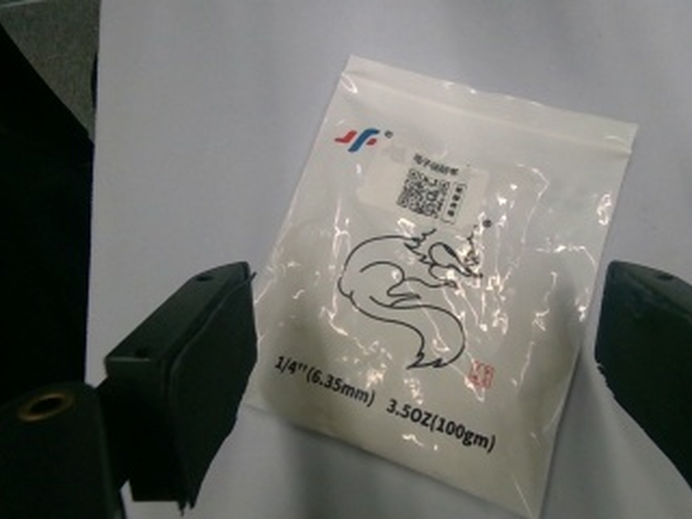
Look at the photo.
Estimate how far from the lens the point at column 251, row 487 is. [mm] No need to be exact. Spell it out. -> One hundred eight millimetres
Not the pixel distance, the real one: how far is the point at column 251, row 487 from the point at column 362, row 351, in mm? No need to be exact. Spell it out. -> Thirty-nine millimetres
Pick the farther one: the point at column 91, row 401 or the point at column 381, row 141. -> The point at column 381, row 141
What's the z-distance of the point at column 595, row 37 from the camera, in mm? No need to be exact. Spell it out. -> One hundred twenty-two millimetres
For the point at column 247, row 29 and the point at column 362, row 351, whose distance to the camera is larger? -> The point at column 247, row 29
